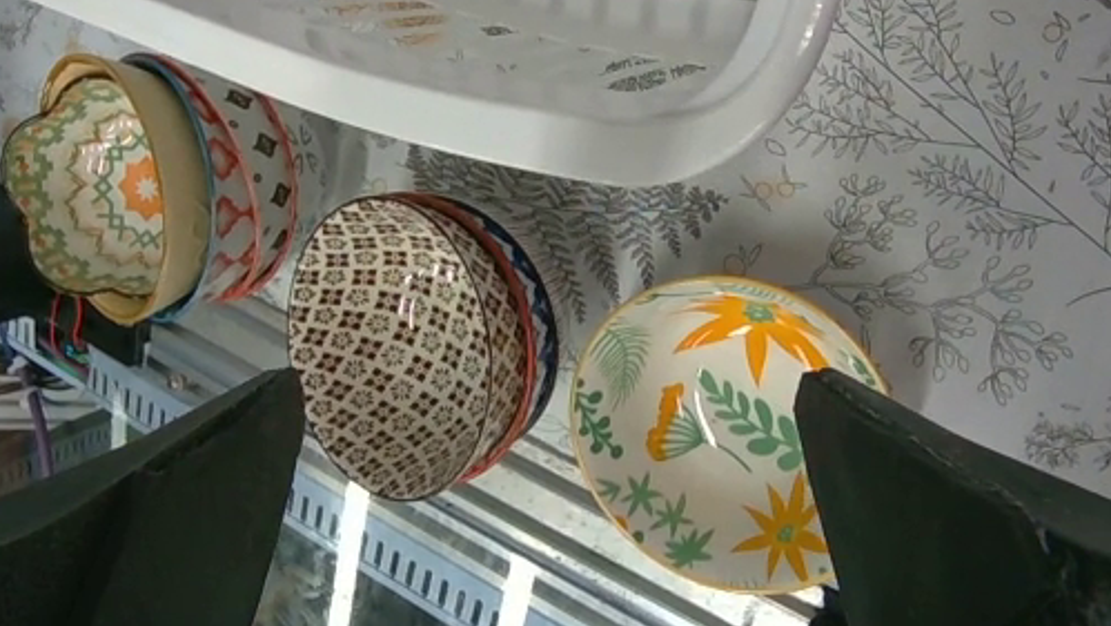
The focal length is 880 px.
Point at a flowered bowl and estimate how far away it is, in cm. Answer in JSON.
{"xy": [79, 165], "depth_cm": 40.7}
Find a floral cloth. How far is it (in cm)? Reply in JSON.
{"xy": [1007, 179], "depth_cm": 30.6}
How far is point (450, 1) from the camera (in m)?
0.376
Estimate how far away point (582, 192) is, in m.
0.384
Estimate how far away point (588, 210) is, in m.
0.385
